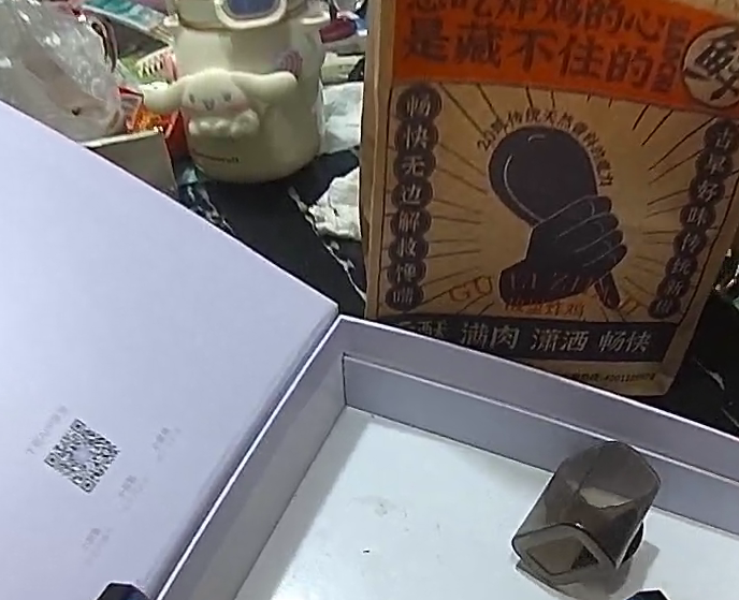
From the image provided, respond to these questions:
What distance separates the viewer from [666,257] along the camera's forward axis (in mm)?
253

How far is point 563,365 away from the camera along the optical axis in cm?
29.5

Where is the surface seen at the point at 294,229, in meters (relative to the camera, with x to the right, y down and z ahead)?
(-0.047, -0.045, 0.413)

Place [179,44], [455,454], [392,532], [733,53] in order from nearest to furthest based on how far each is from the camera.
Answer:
[733,53] → [392,532] → [455,454] → [179,44]

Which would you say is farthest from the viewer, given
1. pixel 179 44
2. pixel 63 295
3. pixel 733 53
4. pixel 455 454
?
pixel 179 44

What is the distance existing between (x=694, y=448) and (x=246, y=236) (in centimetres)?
28.8

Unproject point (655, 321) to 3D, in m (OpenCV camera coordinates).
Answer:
(0.128, 0.006, 0.278)

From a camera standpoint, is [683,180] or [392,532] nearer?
[683,180]

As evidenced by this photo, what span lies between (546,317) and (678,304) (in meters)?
0.061

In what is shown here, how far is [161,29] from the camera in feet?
1.939

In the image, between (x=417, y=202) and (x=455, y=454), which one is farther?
(x=455, y=454)

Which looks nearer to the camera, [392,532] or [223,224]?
[392,532]

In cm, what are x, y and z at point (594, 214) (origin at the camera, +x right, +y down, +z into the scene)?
(8.6, -3.5, 24.5)

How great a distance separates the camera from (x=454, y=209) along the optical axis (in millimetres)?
247

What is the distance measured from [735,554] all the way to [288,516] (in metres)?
0.197

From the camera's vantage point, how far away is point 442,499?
0.876ft

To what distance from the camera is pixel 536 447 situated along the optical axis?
0.270 meters

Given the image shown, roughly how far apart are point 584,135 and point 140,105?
0.932ft

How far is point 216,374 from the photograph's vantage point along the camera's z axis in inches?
9.14

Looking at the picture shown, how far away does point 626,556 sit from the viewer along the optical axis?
24.1cm

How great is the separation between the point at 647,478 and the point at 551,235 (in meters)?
0.100

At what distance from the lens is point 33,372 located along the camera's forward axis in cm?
20.5

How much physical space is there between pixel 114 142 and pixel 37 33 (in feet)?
0.389
